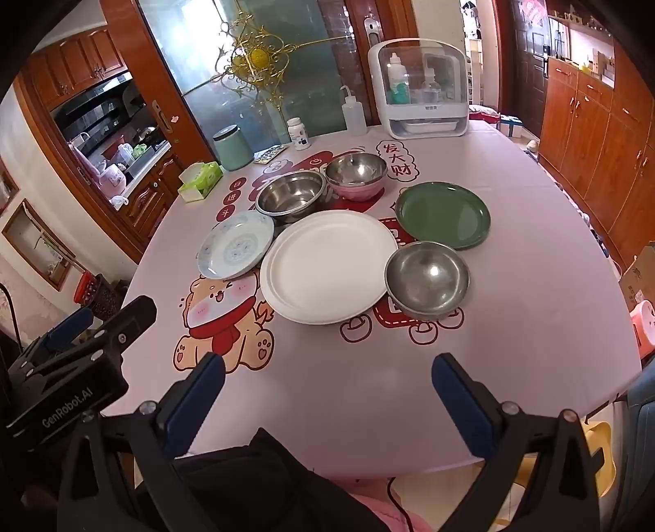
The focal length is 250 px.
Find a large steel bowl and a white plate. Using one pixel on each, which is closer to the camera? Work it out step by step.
Large steel bowl: pixel (292, 197), depth ≈ 53.4 cm
White plate: pixel (330, 266), depth ≈ 41.1 cm
Depths: 41.1 < 53.4
Closer to the camera: white plate
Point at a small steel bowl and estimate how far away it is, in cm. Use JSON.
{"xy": [427, 278], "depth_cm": 31.6}
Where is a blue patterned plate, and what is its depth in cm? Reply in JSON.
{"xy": [237, 244], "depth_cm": 49.5}
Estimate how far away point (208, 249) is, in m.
0.492
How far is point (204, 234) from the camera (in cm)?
56.2
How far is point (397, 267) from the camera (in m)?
0.321
